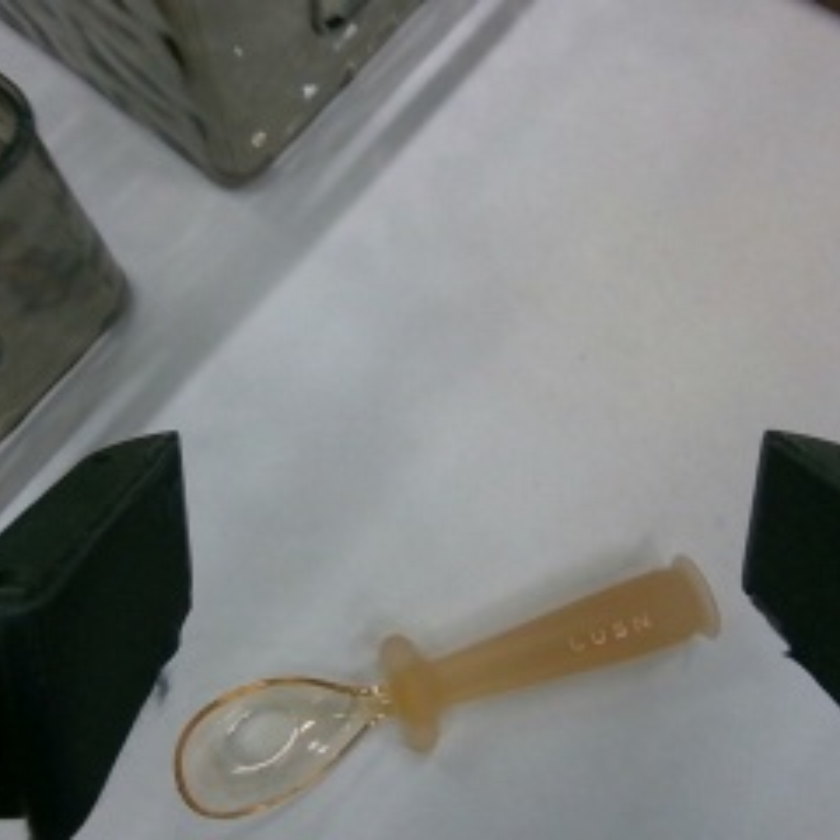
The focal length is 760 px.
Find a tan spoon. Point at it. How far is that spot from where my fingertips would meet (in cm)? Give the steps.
Where the fingertips would meet: at (477, 464), depth ~ 11.2 cm
Tan spoon: at (264, 743), depth ~ 17.8 cm
Ahead = object depth - fingertip depth = 17.8 - 11.2 = 6.6 cm
Right of the fingertips ~ -4.4 cm
Down from the fingertips ~ 7.0 cm
Total distance = sqrt(ahead**2 + right**2 + down**2) = sqrt(6.6**2 + (-4.4)**2 + 7.0**2) = 10.6 cm
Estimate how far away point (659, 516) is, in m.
0.197
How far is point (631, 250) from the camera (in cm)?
21.3
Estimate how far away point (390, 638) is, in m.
0.185
